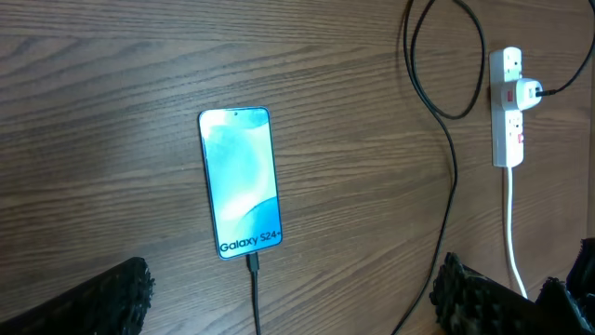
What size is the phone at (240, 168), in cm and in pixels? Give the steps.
Actual span ~ 15.7 cm
Opposite edges: (232, 108), (252, 251)
Apparent span = sqrt((252 - 232)**2 + (251 - 108)**2) = 144 px
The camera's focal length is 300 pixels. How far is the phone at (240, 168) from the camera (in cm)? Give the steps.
Distance from the camera = focal length * actual span / apparent span = 300 * 15.7 / 144 = 32.7 cm
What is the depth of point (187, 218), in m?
0.310
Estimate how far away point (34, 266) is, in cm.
25.5
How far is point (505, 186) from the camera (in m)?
0.576
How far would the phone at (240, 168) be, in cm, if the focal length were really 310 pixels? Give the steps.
Distance from the camera = focal length * actual span / apparent span = 310 * 15.7 / 144 = 33.8 cm
